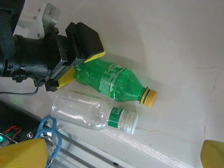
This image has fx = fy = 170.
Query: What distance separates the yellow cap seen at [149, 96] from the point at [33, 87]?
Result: About 29.5cm apart.
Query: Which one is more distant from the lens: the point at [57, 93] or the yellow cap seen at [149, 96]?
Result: The point at [57, 93] is the farther one.
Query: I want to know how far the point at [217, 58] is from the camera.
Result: I'd estimate 28.4cm.
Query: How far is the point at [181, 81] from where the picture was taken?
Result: The point at [181, 81] sits about 30.4cm away.
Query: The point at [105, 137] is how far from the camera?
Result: It's roughly 35.4cm from the lens.
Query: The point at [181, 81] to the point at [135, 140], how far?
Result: Approximately 14.2cm.
